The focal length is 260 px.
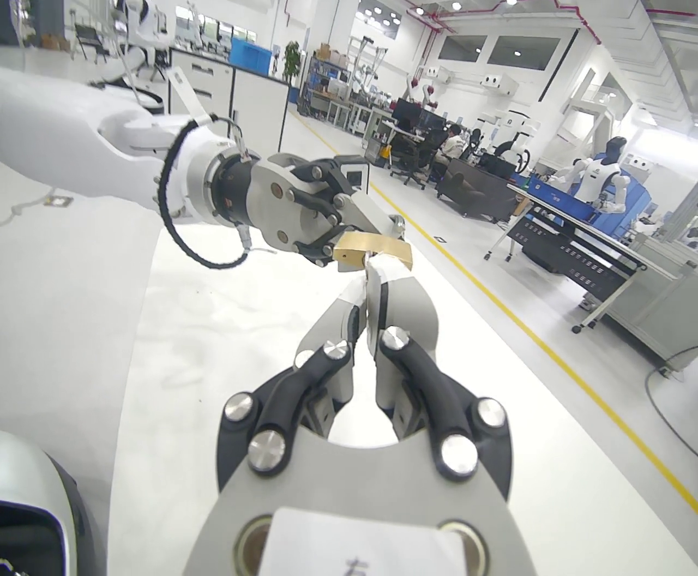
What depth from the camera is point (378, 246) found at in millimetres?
174

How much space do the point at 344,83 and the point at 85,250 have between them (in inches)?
240.98

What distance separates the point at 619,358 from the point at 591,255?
0.880 metres

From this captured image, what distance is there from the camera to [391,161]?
14.904 ft

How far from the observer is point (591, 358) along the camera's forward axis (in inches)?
73.20

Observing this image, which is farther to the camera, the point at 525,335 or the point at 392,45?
the point at 392,45

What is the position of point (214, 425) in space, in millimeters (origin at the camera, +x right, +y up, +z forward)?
(-142, -157, 257)

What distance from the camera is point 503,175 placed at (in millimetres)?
3886

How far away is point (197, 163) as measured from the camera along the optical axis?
0.219m

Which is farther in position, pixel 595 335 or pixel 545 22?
pixel 545 22

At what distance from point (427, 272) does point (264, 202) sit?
0.522 metres

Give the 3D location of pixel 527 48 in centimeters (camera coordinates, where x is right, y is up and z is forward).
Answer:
(367.1, 471.2, 505.8)

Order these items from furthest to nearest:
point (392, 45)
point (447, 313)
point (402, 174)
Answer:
point (392, 45), point (402, 174), point (447, 313)

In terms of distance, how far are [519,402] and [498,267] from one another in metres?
2.697

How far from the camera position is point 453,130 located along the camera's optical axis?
13.622ft

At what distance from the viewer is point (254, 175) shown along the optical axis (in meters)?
0.197

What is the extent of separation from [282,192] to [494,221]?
4962 millimetres

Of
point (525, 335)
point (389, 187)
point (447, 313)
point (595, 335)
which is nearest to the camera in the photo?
point (447, 313)

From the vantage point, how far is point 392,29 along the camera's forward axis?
18.414 feet

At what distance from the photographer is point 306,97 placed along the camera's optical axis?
5.809 m

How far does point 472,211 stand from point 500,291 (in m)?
2.158

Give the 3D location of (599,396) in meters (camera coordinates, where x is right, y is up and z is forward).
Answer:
(1.570, -0.780, 1.536)
